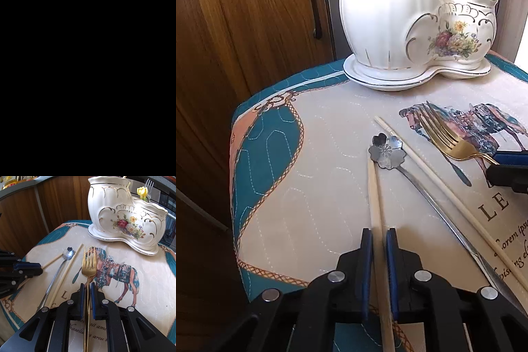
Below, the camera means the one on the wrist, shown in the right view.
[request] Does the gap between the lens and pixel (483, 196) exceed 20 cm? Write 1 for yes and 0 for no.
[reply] 0
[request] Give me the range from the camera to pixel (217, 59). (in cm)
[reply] 27.4
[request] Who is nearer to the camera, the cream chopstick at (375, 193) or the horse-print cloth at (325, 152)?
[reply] cream chopstick
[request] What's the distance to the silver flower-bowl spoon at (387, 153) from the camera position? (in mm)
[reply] 157
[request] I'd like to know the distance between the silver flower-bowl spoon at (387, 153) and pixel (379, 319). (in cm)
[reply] 11.4
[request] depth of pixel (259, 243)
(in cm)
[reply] 13.1
